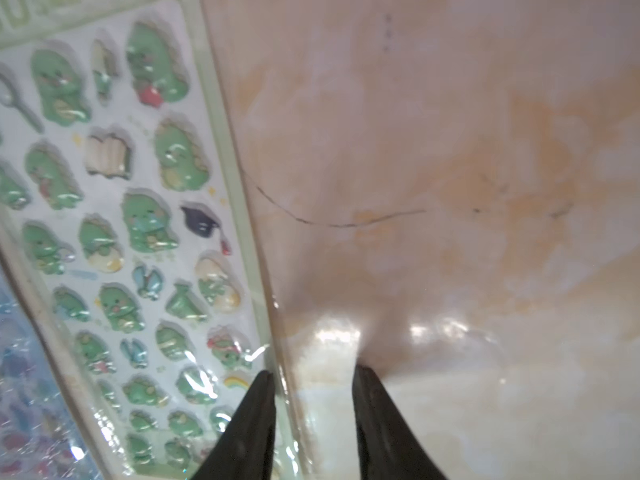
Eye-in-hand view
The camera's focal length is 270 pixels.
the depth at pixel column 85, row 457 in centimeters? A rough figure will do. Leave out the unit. 14
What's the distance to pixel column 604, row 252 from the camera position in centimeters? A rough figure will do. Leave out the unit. 7
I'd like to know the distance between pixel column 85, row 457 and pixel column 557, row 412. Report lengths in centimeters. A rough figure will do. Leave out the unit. 21
